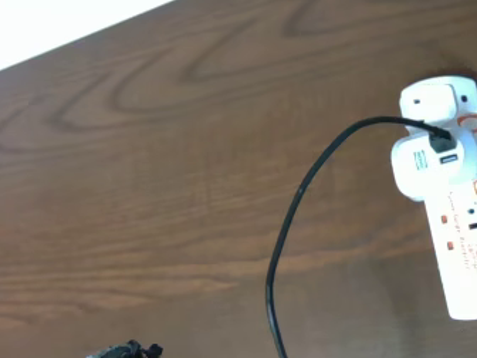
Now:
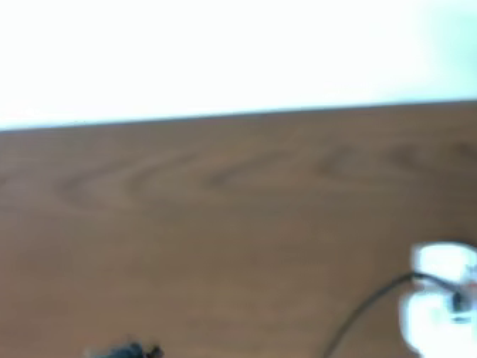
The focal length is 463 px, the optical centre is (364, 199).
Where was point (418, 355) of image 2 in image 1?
[421, 204]
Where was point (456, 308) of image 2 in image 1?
[439, 148]
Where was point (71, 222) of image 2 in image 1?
[73, 151]
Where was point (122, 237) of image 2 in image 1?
[120, 154]
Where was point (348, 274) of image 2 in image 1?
[337, 137]
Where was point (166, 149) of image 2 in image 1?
[134, 54]
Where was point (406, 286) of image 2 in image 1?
[399, 135]
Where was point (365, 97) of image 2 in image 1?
out of view
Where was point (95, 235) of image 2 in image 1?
[96, 157]
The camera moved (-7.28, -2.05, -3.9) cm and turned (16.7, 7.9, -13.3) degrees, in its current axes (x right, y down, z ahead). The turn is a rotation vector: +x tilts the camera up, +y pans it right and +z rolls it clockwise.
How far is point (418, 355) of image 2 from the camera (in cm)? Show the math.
Match in image 1: (421, 204)
Lens distortion: small
Without the rotation = (421, 204) rotated by (-16.7, -7.9, 13.3) degrees = (339, 348)
Shift in x = 339 − 418 = -79 px
Pixels from centre = 339 − 364 = -25 px
Depth = (focal length × move right − pixels from centre × move ahead) / shift = (463 × (-7.28) − (-25) × (-3.9)) / (-79) = (-3370.64 − 97.5) / (-79) = -3468.14 / (-79) = 43.9 cm
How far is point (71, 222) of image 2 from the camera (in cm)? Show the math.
Match in image 1: (73, 151)
Lens distortion: small
Without the rotation = (73, 151) rotated by (-16.7, -7.9, 13.3) degrees = (-16, 208)
Shift in x = -16 − 71 = -87 px
Pixels from centre = -16 − 364 = -380 px
Depth = (focal length × move right − pixels from centre × move ahead) / shift = (463 × (-7.28) − (-380) × (-3.9)) / (-87) = (-3370.64 − 1482) / (-87) = -4852.64 / (-87) = 55.8 cm
